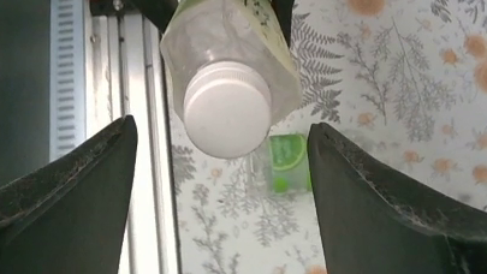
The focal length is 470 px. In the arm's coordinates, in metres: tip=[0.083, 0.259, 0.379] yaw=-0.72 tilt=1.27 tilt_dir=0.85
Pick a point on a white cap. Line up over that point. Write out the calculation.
White cap: pixel (229, 107)
Spot straight below the gripper: (221, 134)
Gap right in the picture ≈ 0.003 m
Gap up in the picture ≈ 0.008 m
Picture right, in the arm's axes = (cos(yaw), sin(yaw)) = (cos(-0.72), sin(-0.72)) = (0.752, -0.659)
Picture up, in the arm's axes = (-sin(yaw), cos(yaw)) = (0.659, 0.752)
Move = gap right × picture right + gap up × picture up = 0.003 × (0.752, -0.659) + 0.008 × (0.659, 0.752) = (0.008, 0.004) m
New position = tip + move = (0.083, 0.259) + (0.008, 0.004) = (0.091, 0.263) m
Distance to move = √(0.008² + 0.004²) = 0.009 m
Lined up to begin with (within 0.02 m)? 0.009 < 0.02, so yes
